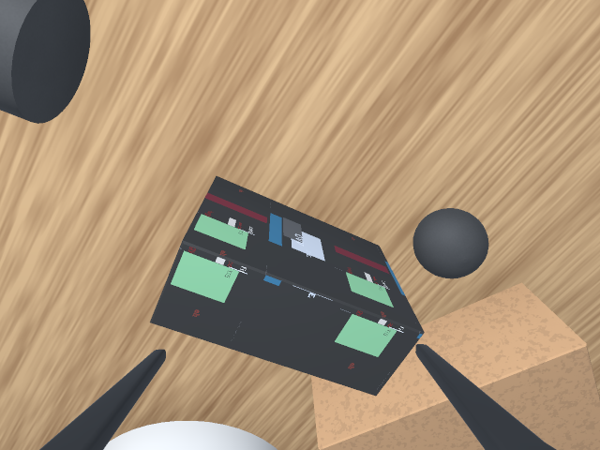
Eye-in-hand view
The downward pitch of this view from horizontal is 65 degrees.
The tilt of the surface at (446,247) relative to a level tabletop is 34 degrees.
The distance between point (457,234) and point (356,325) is 7.8 centimeters.
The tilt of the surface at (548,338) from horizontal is 90 degrees.
